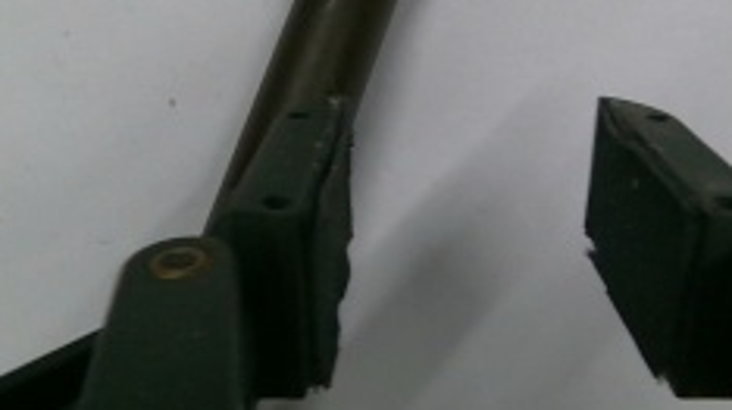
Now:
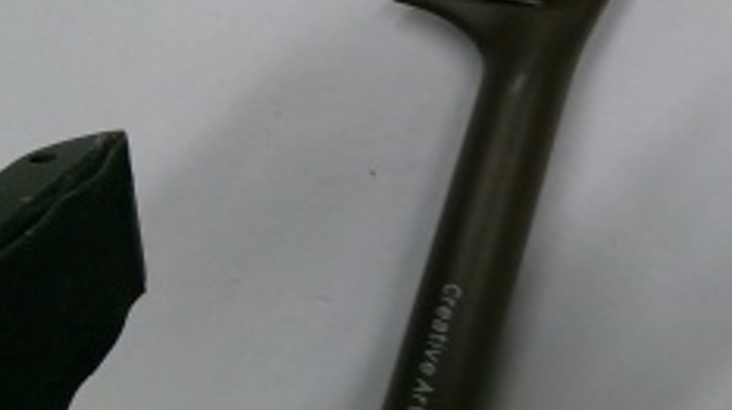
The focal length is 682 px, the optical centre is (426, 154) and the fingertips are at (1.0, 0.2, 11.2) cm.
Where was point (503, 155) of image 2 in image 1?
[311, 78]
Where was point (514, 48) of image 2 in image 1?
out of view
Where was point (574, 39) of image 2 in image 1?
out of view
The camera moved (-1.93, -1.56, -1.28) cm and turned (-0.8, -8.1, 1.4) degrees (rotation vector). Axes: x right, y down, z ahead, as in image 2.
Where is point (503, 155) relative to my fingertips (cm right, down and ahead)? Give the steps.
Same point in image 1: (311, 78)
Lens distortion: small
Without the rotation = (311, 78) rotated by (0.8, 8.1, -1.4) degrees = (406, 71)
Parallax in x = 406 - 503 = -97 px
Pixels from centre = 406 - 426 = -20 px
Depth = (focal length * move right - pixels from centre * move ahead) / parallax = (682 * (-1.93) - (-20) * (-1.28)) / (-97) = (-1316.26 - 25.6) / (-97) = -1341.86 / (-97) = 13.8 cm
Right of the camera = (x - centre x) * depth / focal length = (503 - 426) * 13.8 / 682 = 1.6 cm
Down from the camera = (y - centre y) * depth / focal length = (155 - 154) * 13.8 / 682 = 0.0 cm
Offset = (right, down, depth) - fingertips = (1.6, 0.0, 13.8) - (1.0, 0.2, 11.2) = (0.6, -0.2, 2.6) cm
Would the fingertips close on that exact spot? no
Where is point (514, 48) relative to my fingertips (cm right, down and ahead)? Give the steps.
Same point in image 1: out of view, so can't triangulate
Depth by eye: about 14.6 cm
Right of the camera = (x - centre x) * depth / focal length = (514 - 426) * 14.6 / 682 = 1.9 cm
Down from the camera = (y - centre y) * depth / focal length = (48 - 154) * 14.6 / 682 = -2.3 cm
Offset = (right, down, depth) - fingertips = (1.9, -2.3, 14.6) - (1.0, 0.2, 11.2) = (0.9, -2.5, 3.4) cm
Would the fingertips close on that exact spot? no
